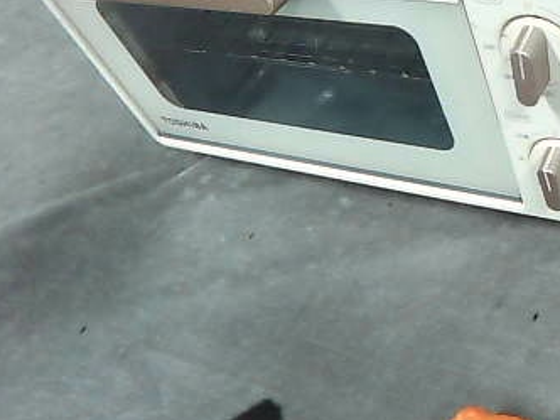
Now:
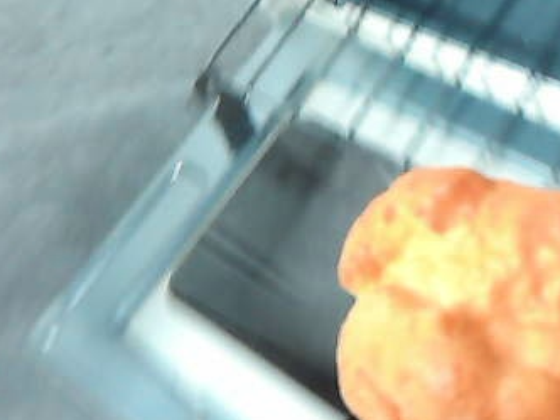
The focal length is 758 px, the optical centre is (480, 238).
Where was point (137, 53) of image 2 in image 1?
[63, 176]
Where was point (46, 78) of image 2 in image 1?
[0, 201]
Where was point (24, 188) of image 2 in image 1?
out of view
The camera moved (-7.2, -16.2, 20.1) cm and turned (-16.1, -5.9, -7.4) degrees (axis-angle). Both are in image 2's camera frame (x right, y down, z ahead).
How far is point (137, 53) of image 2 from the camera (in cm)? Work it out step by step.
In image 1: (63, 176)
Lens distortion: small
Without the rotation = (63, 176) rotated by (16.1, 5.9, 7.4) degrees = (159, -91)
Shift in y = -91 − 53 = -144 px
Pixels from centre = -91 − 238 = -329 px
Depth = (focal length × move down − pixels from centre × move ahead) ÷ shift = (758 × (-16.2) − (-329) × 20.1) ÷ (-144) = (-12279.6 − (-6612.9)) ÷ (-144) = -5666.7 ÷ (-144) = 39.4 cm
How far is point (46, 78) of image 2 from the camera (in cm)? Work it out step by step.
In image 1: (0, 201)
Lens distortion: small
Without the rotation = (0, 201) rotated by (16.1, 5.9, 7.4) degrees = (99, -71)
Shift in y = -71 − 78 = -149 px
Pixels from centre = -71 − 238 = -309 px
Depth = (focal length × move down − pixels from centre × move ahead) ÷ shift = (758 × (-16.2) − (-309) × 20.1) ÷ (-149) = (-12279.6 − (-6210.9)) ÷ (-149) = -6068.7 ÷ (-149) = 40.7 cm
